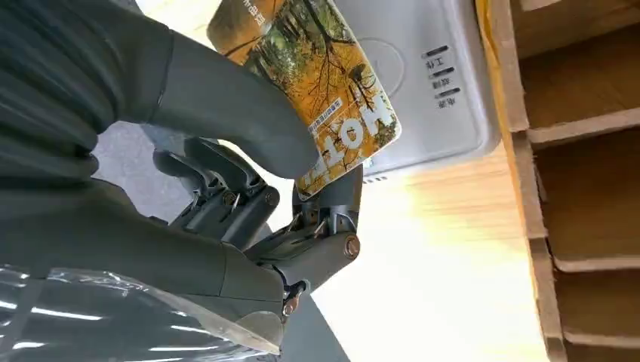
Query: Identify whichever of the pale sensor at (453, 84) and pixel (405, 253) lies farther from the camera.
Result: Pixel (405, 253)
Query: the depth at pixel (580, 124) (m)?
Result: 0.070 meters
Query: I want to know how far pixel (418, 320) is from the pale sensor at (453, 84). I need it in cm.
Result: 20.0 centimeters
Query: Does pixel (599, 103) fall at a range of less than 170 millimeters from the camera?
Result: Yep
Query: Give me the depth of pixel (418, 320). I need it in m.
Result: 0.257 meters
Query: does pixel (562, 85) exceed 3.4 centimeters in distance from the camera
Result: Yep
